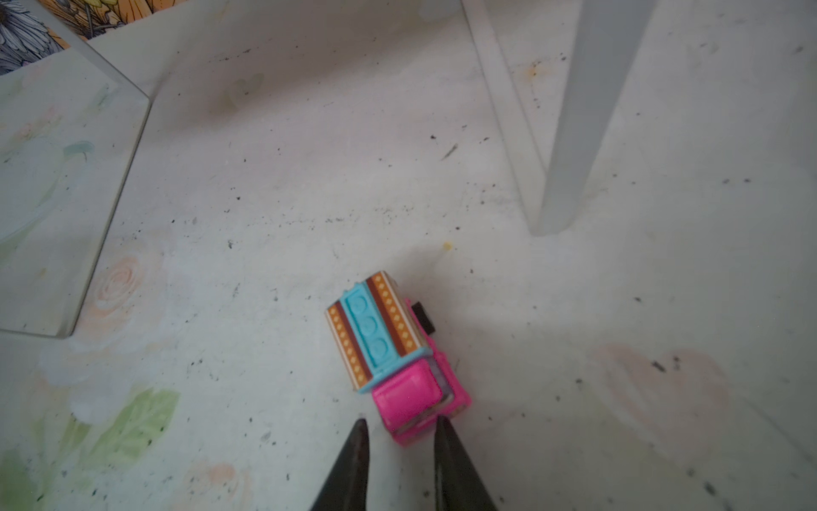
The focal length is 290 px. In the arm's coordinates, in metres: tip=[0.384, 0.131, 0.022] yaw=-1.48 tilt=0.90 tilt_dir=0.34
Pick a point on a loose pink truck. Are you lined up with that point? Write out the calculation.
Loose pink truck: at (384, 336)
Spot straight below the gripper: (397, 434)
Offset right in the picture ≈ 0.001 m
Offset up in the picture ≈ 0.026 m
Picture right, in the arm's axes = (cos(yaw), sin(yaw)) = (cos(-1.48), sin(-1.48)) = (0.091, -0.996)
Picture up, in the arm's axes = (-sin(yaw), cos(yaw)) = (0.996, 0.091)
Move = offset right · picture right + offset up · picture up = 0.001 · (0.091, -0.996) + 0.026 · (0.996, 0.091) = (0.026, 0.001) m
Goal = tip + move = (0.384, 0.131) + (0.026, 0.001) = (0.410, 0.132) m
Length of the move = √(0.026² + 0.001²) = 0.026 m
Lined up (within 0.02 m)? 0.026 ≥ 0.02, so no
